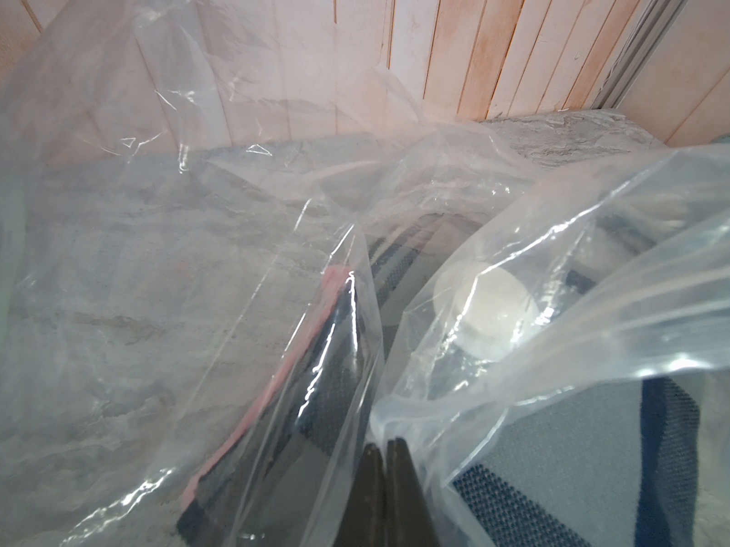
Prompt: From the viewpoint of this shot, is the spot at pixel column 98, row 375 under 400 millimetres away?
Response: yes

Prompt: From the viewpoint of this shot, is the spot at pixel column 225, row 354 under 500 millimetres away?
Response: yes

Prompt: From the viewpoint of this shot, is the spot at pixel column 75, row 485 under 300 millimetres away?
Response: yes

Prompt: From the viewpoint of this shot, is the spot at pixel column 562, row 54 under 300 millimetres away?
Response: no

